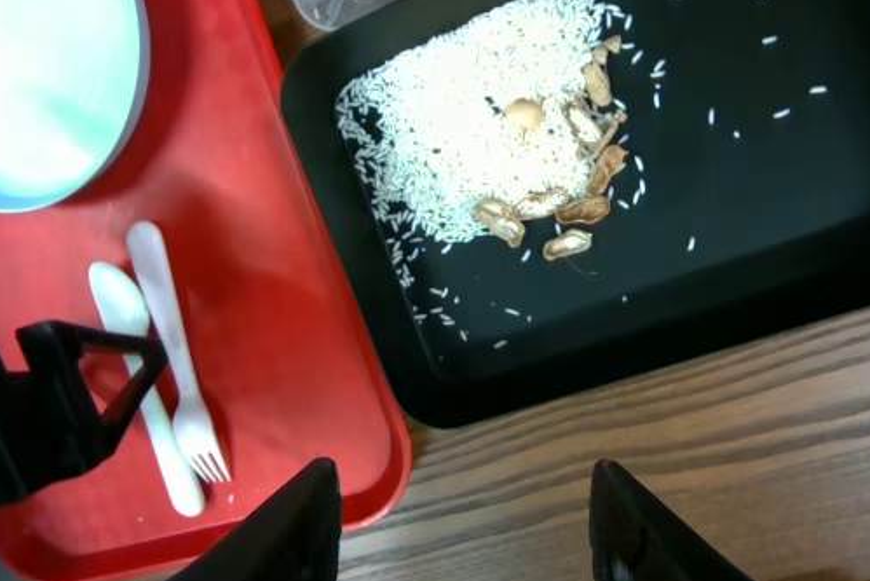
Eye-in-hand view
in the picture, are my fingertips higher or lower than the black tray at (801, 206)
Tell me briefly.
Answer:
In the picture, the fingertips appear lower than the black tray at (801, 206).
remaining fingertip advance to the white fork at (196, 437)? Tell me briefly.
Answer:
18.7cm or so.
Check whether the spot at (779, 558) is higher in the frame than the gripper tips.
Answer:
No.
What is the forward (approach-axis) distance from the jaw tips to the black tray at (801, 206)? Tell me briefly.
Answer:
It's 17.7cm.
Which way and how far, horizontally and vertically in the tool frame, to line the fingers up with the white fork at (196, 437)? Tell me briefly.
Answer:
Move 15.7cm left and 14.9cm down.
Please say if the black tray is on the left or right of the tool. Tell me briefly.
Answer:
Right.
